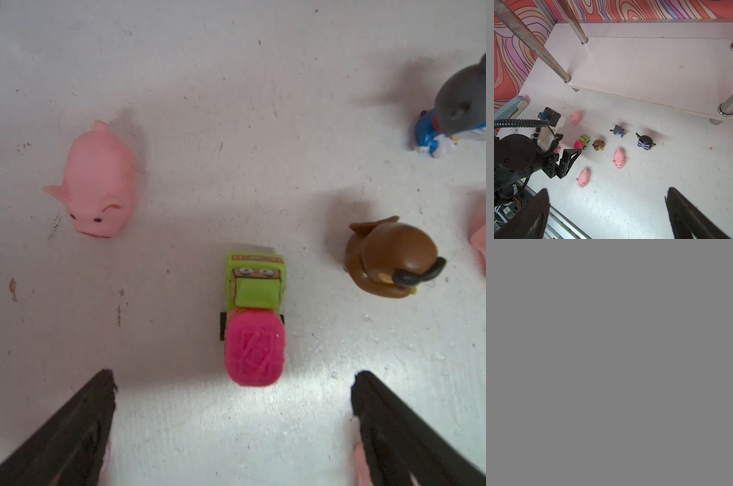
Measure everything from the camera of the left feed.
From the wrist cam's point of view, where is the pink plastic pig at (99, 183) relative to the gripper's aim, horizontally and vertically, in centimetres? Go 5.9 cm left and 4.8 cm up.
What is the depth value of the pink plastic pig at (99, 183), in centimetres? About 12.5 cm from the camera.
